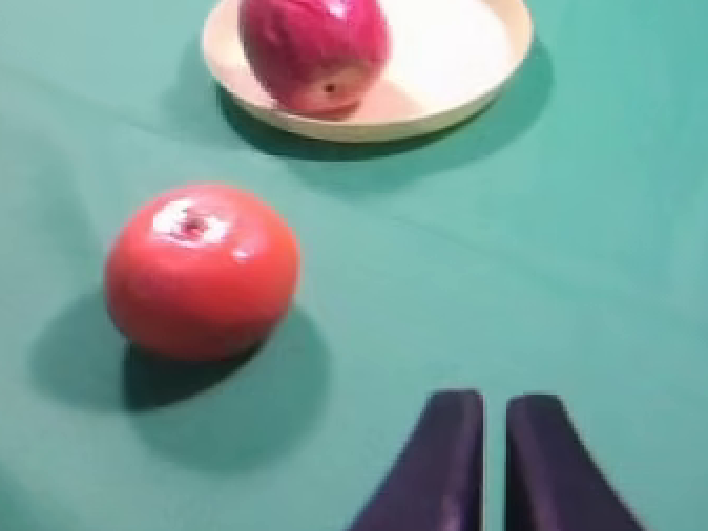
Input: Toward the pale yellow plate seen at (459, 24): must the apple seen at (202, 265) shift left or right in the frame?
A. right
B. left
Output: A
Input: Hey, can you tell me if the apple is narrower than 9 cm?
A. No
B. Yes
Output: B
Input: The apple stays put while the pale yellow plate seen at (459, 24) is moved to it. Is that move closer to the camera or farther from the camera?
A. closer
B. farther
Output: A
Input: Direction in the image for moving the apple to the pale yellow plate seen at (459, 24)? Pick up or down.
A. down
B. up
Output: B
